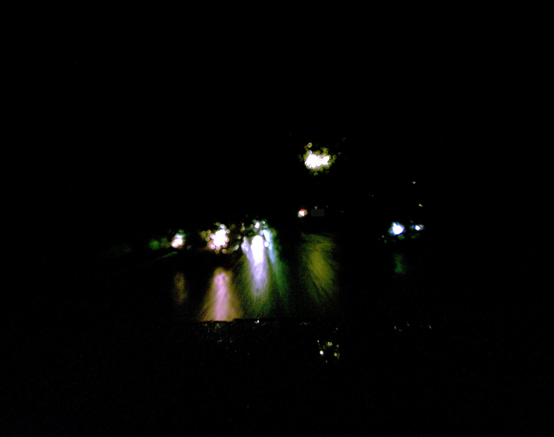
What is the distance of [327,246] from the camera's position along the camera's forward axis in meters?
9.97

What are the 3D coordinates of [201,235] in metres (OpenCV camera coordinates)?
(-2.76, 0.52, 6.99)

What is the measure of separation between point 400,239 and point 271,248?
6.00 metres

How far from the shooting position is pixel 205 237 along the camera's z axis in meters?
6.88

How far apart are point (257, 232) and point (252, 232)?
554 millimetres

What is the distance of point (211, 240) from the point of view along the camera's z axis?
272 inches

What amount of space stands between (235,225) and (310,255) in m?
3.64

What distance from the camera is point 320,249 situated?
920cm

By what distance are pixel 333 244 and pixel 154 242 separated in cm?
973

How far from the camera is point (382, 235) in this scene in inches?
348

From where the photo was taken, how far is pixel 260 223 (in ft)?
57.2

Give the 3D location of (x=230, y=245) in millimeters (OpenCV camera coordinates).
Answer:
(-1968, 1037, 8040)

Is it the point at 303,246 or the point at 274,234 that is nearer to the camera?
the point at 303,246

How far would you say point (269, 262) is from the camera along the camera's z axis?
7069 mm

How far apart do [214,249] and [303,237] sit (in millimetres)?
8485

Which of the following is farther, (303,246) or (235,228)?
(303,246)

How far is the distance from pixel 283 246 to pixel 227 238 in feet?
12.2

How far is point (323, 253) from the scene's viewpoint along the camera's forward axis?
819 centimetres

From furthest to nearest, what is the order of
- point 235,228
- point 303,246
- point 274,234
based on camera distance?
point 274,234 → point 303,246 → point 235,228

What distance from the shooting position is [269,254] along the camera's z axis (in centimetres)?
862

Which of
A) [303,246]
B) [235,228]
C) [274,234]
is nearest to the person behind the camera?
[235,228]

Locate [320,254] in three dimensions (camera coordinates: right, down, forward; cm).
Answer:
(178, 142, 810)
